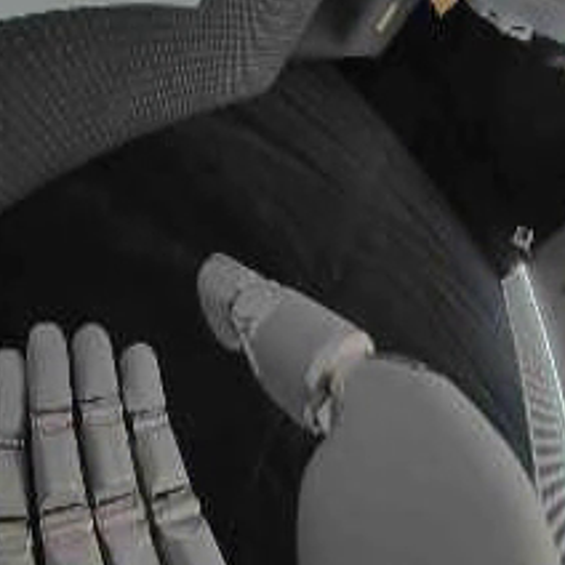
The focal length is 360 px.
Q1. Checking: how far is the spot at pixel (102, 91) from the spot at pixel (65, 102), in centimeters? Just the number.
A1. 4.1

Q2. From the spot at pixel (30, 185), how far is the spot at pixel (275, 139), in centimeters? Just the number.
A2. 108.9

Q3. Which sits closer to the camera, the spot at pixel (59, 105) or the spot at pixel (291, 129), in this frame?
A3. spot at pixel (59, 105)

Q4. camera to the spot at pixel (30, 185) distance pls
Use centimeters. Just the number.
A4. 24.3

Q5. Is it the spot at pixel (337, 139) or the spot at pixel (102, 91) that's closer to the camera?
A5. spot at pixel (102, 91)

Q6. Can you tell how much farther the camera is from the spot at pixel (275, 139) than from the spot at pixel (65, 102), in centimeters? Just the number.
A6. 103.0

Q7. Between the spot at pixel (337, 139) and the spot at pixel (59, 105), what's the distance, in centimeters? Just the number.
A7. 148.0

